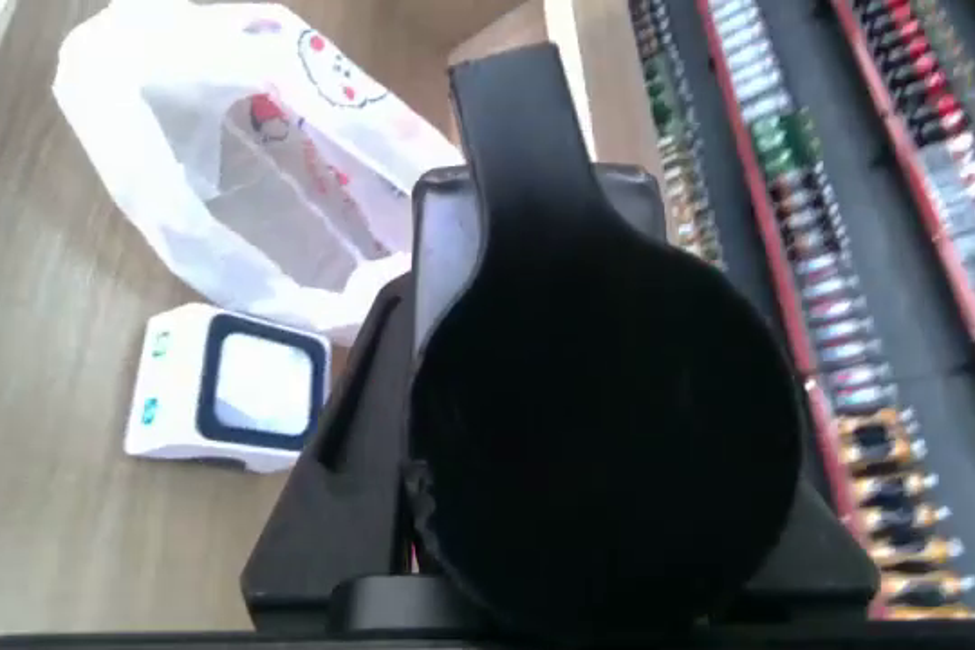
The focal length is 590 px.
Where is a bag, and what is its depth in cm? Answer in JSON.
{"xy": [259, 152], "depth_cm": 52.1}
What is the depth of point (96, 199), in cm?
38.5
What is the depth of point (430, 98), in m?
0.812
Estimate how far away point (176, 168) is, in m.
0.372
